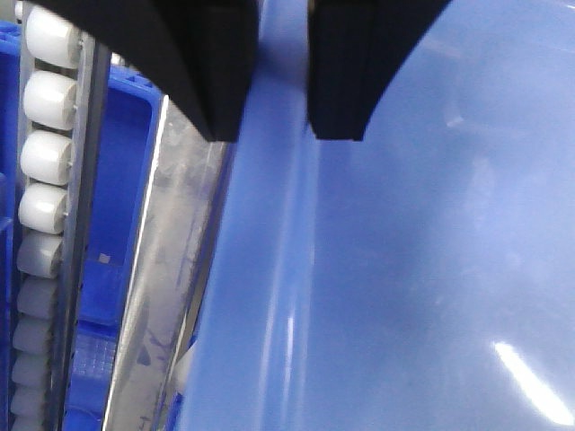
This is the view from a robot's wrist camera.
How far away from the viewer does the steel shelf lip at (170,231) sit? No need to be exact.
around 260 mm
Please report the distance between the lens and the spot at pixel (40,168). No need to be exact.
around 271 mm
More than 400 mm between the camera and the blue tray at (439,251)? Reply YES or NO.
NO
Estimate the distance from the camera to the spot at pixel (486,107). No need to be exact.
around 180 mm
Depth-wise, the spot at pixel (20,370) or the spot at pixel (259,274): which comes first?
the spot at pixel (259,274)
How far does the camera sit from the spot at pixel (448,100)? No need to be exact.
around 178 mm
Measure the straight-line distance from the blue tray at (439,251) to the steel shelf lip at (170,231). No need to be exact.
around 151 mm
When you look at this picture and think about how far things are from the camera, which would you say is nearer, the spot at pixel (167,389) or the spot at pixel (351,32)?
the spot at pixel (351,32)
